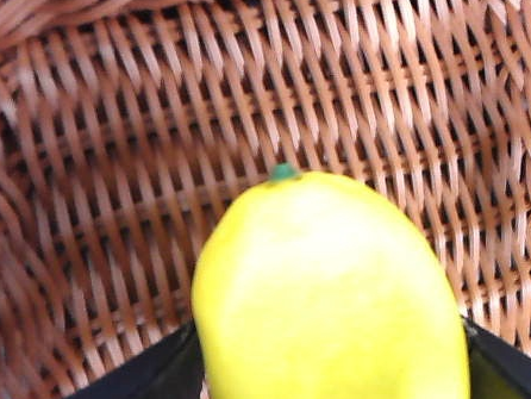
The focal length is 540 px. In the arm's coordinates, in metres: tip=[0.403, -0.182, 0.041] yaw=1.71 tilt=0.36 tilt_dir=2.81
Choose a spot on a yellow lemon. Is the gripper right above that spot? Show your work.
Yellow lemon: at (331, 353)
Where the gripper would land: (328, 332)
Error right in the picture ≈ -0.006 m
Error up in the picture ≈ 0.004 m
Picture right, in the arm's axes = (cos(yaw), sin(yaw)) = (cos(1.71), sin(1.71)) = (-0.139, 0.990)
Picture up, in the arm's axes = (-sin(yaw), cos(yaw)) = (-0.990, -0.139)
Move = error right · picture right + error up · picture up = -0.006 · (-0.139, 0.990) + 0.004 · (-0.990, -0.139) = (-0.003, -0.006) m
Goal = tip + move = (0.403, -0.182) + (-0.003, -0.006) = (0.400, -0.188) m
Length of the move = √((-0.003)² + (-0.006)²) = 0.007 m
Lined up (within 0.02 m)? 0.007 < 0.02, so yes
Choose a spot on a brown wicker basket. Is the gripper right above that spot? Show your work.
Brown wicker basket: at (474, 117)
Where the gripper would land: (328, 332)
Error right in the picture ≈ 0.046 m
Error up in the picture ≈ 0.056 m
Picture right, in the arm's axes = (cos(yaw), sin(yaw)) = (cos(1.71), sin(1.71)) = (-0.139, 0.990)
Picture up, in the arm's axes = (-sin(yaw), cos(yaw)) = (-0.990, -0.139)
Move = error right · picture right + error up · picture up = 0.046 · (-0.139, 0.990) + 0.056 · (-0.990, -0.139) = (-0.062, 0.038) m
Goal = tip + move = (0.403, -0.182) + (-0.062, 0.038) = (0.341, -0.144) m
Length of the move = √((-0.062)² + 0.038²) = 0.073 m
Lined up (within 0.02 m)? 0.073 ≥ 0.02, so no
